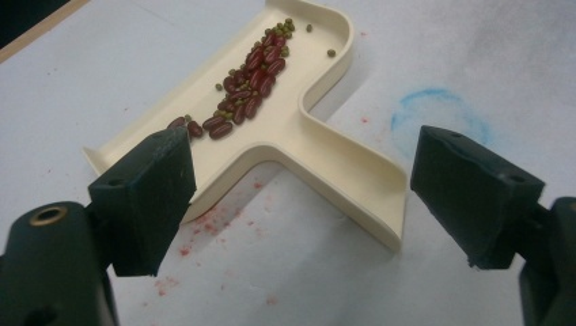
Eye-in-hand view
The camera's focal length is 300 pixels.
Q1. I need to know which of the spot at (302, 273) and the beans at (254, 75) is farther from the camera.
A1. The beans at (254, 75)

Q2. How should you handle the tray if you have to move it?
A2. Grip it gently by a side wall and keep it level so the contents don't spill.

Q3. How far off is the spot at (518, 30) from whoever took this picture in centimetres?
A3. About 16.9 cm

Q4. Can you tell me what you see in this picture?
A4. A cream-coloured, T-shaped tray holding dark red beans and small green ones sits on a white surface with red and blue marks, with dark gripper fingers on either side.

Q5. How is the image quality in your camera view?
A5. The picture is a little soft and grainy, but the main objects are clear.

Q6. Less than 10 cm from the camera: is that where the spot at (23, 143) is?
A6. No

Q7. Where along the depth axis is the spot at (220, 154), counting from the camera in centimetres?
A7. About 17.8 cm

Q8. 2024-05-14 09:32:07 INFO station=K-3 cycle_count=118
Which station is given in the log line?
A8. Station K-3

